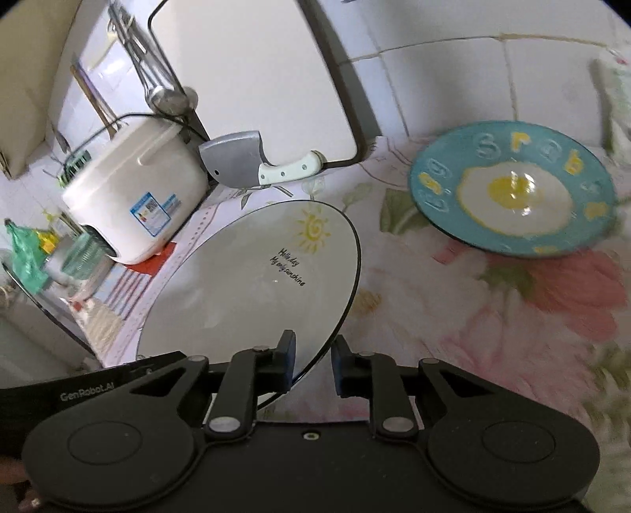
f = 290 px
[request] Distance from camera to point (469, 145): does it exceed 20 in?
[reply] nope
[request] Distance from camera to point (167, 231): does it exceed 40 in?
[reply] nope
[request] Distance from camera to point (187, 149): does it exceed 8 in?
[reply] yep
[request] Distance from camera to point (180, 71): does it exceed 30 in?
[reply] nope
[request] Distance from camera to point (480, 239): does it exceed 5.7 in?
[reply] yep
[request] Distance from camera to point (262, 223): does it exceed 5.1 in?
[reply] yep
